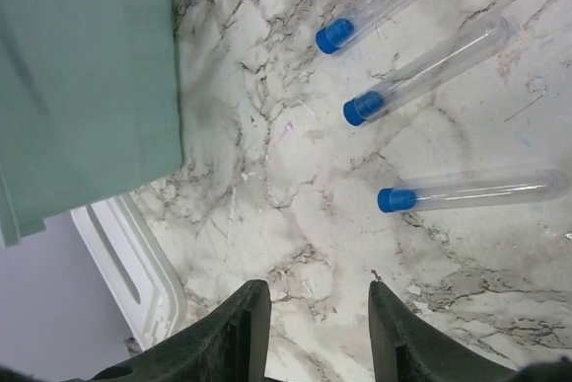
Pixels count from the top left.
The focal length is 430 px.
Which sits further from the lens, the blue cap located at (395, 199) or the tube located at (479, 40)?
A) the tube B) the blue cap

B

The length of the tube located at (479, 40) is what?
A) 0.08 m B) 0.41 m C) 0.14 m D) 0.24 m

A

